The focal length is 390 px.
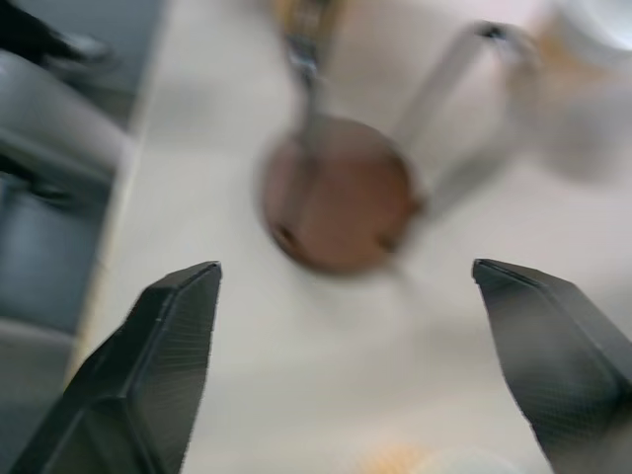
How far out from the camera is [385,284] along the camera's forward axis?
0.243 m

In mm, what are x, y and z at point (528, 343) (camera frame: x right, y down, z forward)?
(44, 22, 79)

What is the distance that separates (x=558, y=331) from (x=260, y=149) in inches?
8.47

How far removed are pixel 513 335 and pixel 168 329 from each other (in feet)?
0.233

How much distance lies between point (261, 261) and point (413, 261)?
9.7cm

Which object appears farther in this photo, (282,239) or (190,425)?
(282,239)

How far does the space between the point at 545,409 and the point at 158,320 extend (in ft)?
0.243

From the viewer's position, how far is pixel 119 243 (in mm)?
221

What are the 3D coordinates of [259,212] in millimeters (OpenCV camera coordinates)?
(-32, -15, 242)

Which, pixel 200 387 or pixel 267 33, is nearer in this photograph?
pixel 200 387

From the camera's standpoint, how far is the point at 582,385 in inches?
2.56

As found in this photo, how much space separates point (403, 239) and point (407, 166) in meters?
0.052

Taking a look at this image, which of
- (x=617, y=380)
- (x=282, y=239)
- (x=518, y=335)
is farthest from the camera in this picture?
(x=282, y=239)

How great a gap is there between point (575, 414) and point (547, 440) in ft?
0.034

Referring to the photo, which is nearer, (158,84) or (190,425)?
(190,425)

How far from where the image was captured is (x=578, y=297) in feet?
0.238

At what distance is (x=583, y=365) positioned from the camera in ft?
0.213

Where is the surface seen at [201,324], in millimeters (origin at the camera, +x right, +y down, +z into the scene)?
(-24, 19, 85)

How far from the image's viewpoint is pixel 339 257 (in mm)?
240

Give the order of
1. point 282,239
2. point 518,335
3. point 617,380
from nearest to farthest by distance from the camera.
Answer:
point 617,380 → point 518,335 → point 282,239

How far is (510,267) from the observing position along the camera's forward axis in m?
0.091

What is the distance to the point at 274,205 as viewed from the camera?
24.2cm

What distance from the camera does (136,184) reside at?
0.235 m
